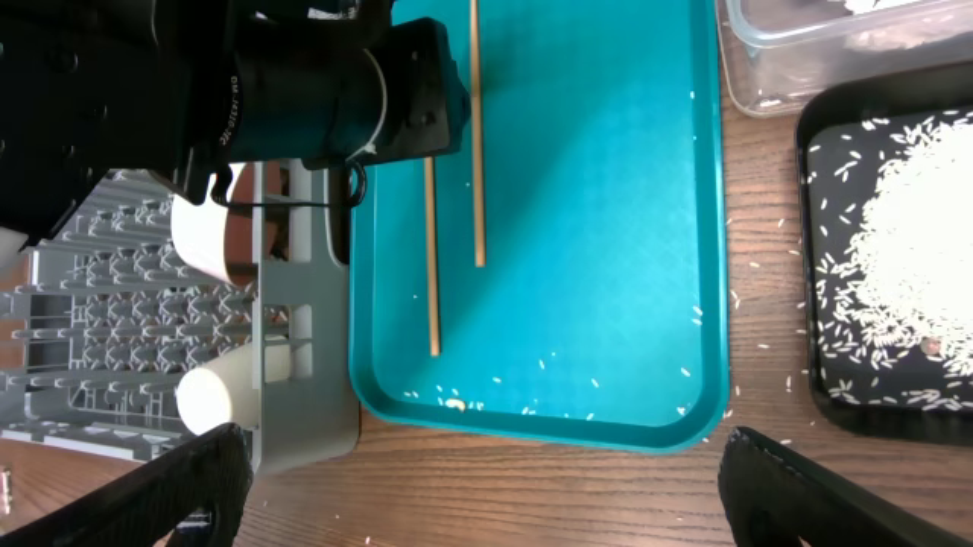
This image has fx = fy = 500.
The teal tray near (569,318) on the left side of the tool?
no

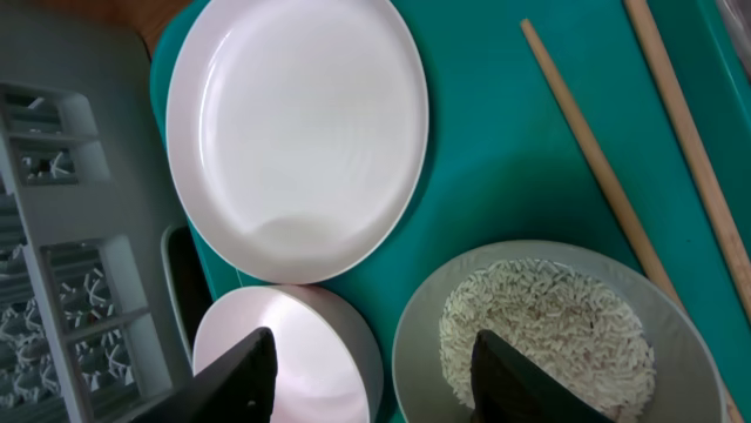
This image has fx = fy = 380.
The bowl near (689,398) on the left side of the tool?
no

